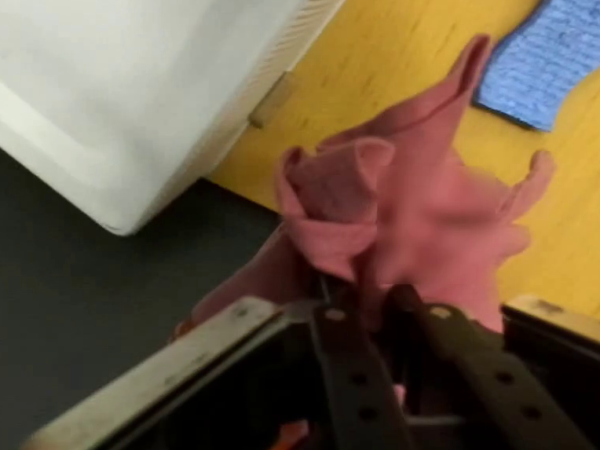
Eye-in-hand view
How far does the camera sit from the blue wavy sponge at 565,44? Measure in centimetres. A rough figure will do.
approximately 44 cm
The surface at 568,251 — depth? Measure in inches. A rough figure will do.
approximately 20 in
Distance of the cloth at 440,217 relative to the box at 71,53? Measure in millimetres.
approximately 293 mm
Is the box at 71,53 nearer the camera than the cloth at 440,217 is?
no
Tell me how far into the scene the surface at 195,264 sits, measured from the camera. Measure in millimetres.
approximately 598 mm
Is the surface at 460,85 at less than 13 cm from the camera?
no
